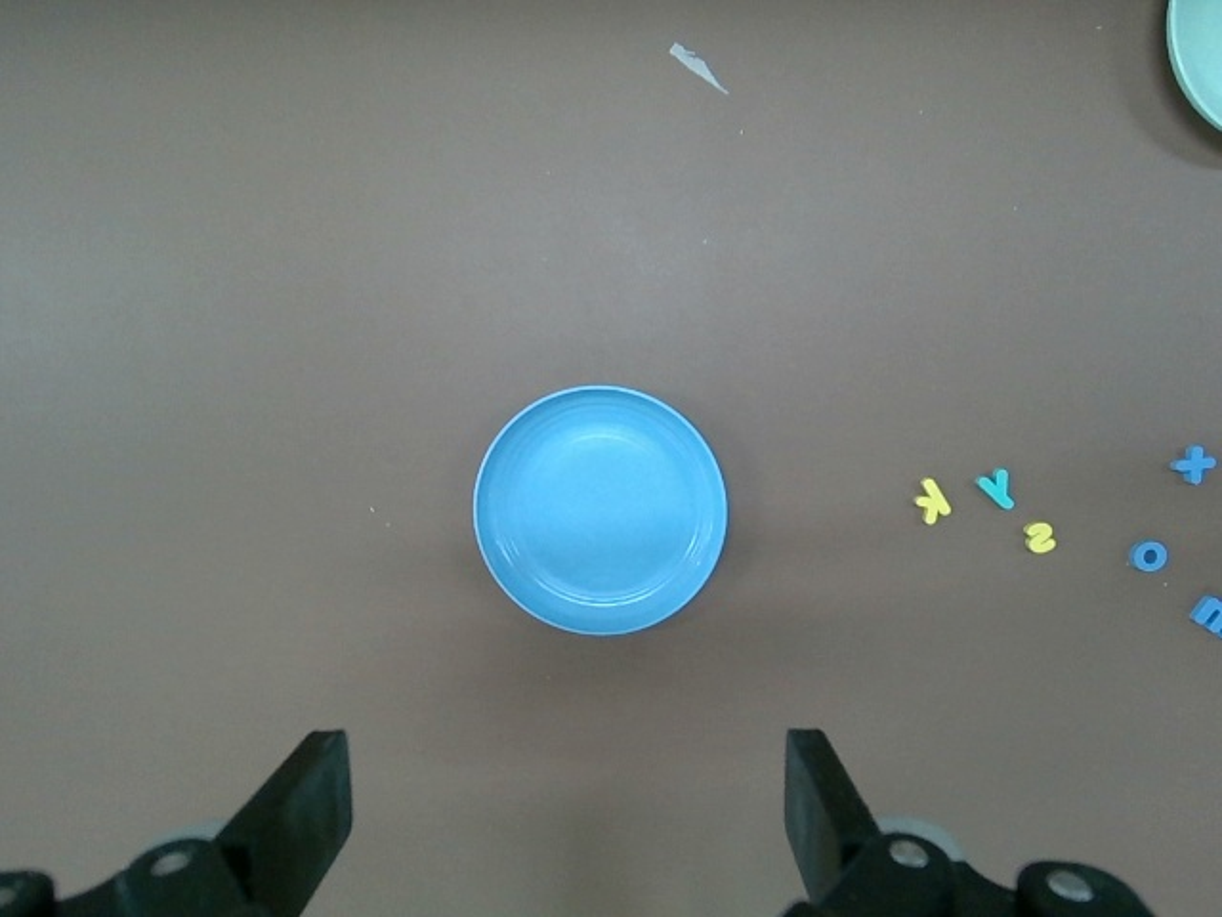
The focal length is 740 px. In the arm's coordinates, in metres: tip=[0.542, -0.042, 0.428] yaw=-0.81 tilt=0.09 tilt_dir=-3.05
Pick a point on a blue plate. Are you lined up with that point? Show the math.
Blue plate: pixel (600, 511)
Going straight down, the gripper lands at: (633, 460)
Offset right in the picture ≈ -0.027 m
Offset up in the picture ≈ -0.040 m
Picture right, in the arm's axes = (cos(yaw), sin(yaw)) = (cos(-0.81), sin(-0.81)) = (0.689, -0.724)
Picture up, in the arm's axes = (-sin(yaw), cos(yaw)) = (0.724, 0.689)
Move = offset right * picture right + offset up * picture up = -0.027 * (0.689, -0.724) + (-0.040) * (0.724, 0.689) = (-0.048, -0.008) m
New position = tip + move = (0.542, -0.042) + (-0.048, -0.008) = (0.494, -0.050) m
Distance to move = sqrt((-0.048)^2 + (-0.008)^2) = 0.049 m
Lined up (within 0.02 m)? 0.049 >= 0.02, so no
